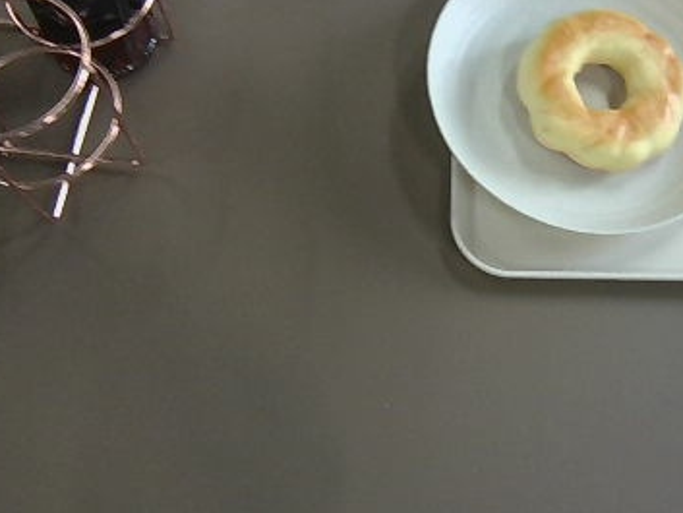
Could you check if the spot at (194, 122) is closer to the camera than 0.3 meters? No
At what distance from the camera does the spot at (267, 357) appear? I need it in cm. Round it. It's 51 centimeters away.
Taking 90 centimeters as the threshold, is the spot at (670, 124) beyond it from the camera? No
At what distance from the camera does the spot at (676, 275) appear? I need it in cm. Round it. I'd estimate 51 centimeters.
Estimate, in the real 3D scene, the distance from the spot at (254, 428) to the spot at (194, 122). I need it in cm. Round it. Just about 19 centimeters.
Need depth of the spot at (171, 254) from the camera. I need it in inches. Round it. The depth is 21 inches.
